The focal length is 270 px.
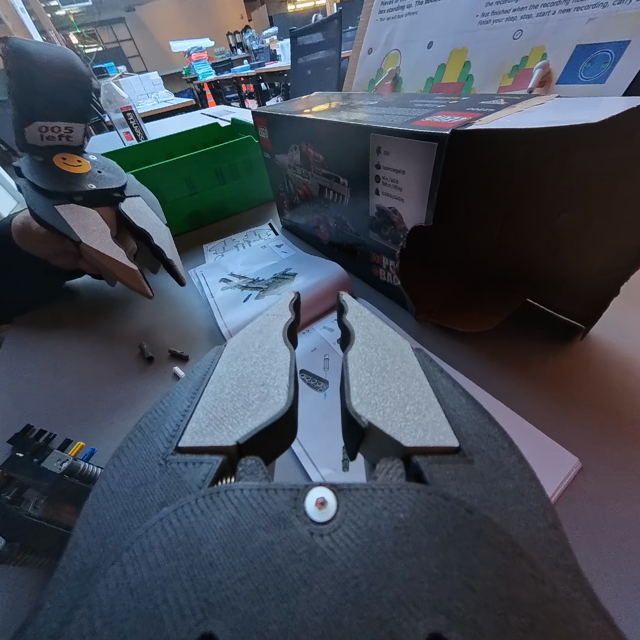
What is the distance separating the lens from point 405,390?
3.09 inches

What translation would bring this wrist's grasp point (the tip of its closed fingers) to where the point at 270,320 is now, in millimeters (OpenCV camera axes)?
(-20, 14, -43)

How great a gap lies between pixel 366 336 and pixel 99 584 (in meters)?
0.086

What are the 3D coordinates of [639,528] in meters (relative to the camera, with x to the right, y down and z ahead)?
(0.154, 0.100, 0.129)

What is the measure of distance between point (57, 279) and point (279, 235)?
280 millimetres

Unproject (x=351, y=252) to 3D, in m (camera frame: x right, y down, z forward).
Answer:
(0.032, -0.069, 0.276)

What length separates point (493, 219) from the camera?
229mm

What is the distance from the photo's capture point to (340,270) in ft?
0.855

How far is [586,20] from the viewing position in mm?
193

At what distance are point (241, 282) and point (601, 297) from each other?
30.6cm

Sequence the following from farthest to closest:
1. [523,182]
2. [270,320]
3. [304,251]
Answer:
[304,251], [523,182], [270,320]

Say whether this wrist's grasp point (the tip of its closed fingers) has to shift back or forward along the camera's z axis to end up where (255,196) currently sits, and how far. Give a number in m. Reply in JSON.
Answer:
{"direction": "forward", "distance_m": 0.304}

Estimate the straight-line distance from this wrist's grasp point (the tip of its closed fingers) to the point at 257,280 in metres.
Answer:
0.163

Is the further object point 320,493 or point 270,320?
point 270,320

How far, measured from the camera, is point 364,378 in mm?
82

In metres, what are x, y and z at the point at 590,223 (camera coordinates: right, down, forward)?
(0.175, -0.062, 0.173)

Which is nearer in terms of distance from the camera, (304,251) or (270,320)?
(270,320)

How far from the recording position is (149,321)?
0.971 ft

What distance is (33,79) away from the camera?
0.183 meters

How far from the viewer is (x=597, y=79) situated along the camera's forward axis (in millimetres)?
192

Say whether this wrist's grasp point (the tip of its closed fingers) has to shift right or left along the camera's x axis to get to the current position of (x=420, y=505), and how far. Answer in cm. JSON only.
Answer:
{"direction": "right", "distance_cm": 1.9}

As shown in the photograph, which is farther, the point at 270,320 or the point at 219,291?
the point at 219,291

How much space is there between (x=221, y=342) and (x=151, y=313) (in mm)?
113

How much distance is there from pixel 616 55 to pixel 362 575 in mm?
329

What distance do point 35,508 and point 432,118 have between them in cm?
29.4

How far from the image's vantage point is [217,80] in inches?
182.84

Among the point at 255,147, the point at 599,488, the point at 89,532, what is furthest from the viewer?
the point at 255,147
